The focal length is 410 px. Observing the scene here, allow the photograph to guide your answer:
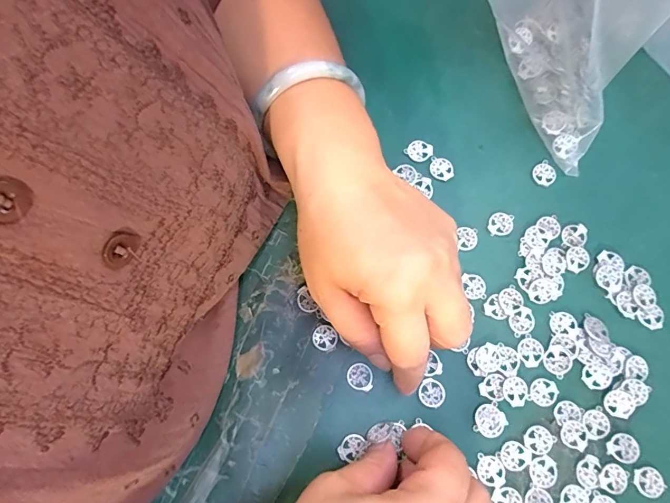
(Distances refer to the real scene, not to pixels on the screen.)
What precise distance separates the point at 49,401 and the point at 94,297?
37 mm

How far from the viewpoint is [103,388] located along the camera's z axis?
15.8 cm

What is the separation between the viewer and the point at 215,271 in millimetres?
204

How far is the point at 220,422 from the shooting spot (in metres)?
0.23

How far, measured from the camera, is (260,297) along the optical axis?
0.25m

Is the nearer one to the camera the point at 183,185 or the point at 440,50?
the point at 183,185

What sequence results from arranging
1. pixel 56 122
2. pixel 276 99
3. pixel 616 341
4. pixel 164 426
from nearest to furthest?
pixel 56 122 < pixel 164 426 < pixel 276 99 < pixel 616 341

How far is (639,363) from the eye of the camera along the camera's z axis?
23.6cm

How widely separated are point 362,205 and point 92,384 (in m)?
0.13

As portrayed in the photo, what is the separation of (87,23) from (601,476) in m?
0.31

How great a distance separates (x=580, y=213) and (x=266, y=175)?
198 millimetres

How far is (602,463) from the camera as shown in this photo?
8.87 inches

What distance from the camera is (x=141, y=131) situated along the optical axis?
0.493 feet

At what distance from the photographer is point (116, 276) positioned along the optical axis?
15.2 centimetres

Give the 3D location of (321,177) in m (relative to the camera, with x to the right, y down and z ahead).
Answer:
(-0.006, -0.035, 0.196)

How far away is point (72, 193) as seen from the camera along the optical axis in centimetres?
13.9

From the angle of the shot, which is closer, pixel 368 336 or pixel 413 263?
pixel 413 263

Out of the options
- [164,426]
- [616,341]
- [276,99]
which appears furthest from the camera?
[616,341]

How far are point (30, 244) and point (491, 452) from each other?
237mm

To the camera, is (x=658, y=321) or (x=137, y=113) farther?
(x=658, y=321)

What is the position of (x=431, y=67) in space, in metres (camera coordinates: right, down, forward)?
(0.068, -0.129, 0.288)

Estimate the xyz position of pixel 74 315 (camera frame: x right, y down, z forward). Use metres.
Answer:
(-0.091, 0.022, 0.144)

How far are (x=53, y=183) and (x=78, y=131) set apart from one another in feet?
0.06
